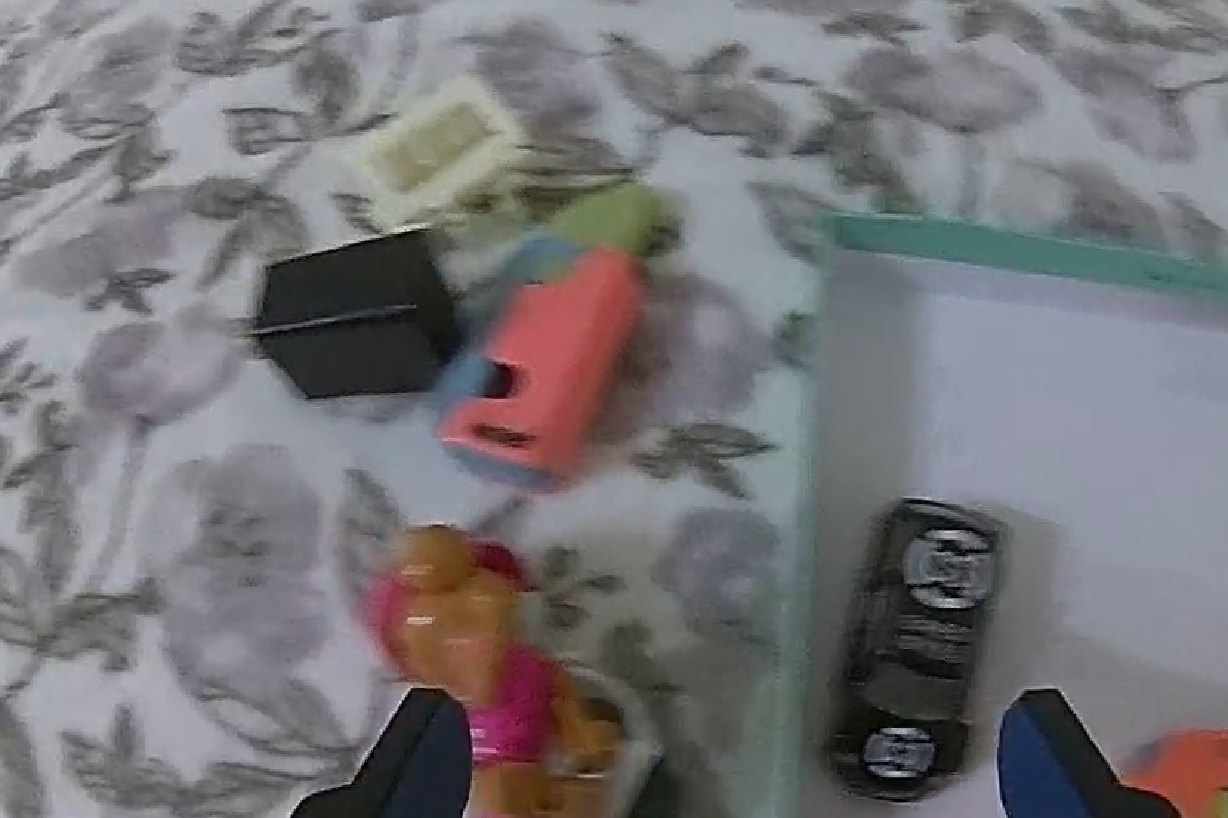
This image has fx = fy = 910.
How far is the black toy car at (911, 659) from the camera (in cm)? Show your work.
Real size ≈ 7.1 cm
Endpoints: (887, 802), (939, 504)
Size in pixels = √((939 - 887)² + (802 - 504)²) = 303 px
Depth = focal length · real size / size in pixels = 910 · 7.1 / 303 = 21.3 cm
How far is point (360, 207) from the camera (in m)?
0.282
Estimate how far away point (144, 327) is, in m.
0.263
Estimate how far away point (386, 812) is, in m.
0.083
